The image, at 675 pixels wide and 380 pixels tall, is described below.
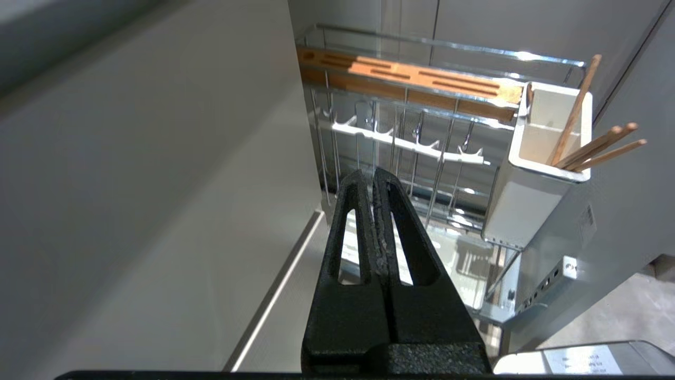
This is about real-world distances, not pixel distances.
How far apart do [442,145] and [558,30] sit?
0.272 meters

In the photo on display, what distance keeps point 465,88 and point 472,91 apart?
11mm

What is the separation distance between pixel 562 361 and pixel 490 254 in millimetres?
281

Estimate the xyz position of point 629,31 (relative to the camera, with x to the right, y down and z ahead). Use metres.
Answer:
(0.450, -0.253, 0.513)

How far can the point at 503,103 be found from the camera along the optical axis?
44.6cm

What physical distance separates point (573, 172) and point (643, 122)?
197 mm

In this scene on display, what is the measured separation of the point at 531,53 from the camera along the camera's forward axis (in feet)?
1.922

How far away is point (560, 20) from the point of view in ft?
1.747

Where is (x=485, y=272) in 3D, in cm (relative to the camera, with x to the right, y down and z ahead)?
(33.6, 17.0, 76.0)

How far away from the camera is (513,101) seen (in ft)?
1.457

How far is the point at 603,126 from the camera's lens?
0.593 metres

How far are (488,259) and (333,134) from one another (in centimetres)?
47.8

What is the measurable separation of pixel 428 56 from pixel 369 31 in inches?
5.59

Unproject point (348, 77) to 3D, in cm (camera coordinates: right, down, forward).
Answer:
(1.8, -18.2, 52.1)

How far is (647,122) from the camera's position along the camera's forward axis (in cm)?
43.9

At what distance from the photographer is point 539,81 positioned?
61.6 centimetres

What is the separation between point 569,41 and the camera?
1.808 ft

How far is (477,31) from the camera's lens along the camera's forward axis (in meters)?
0.591
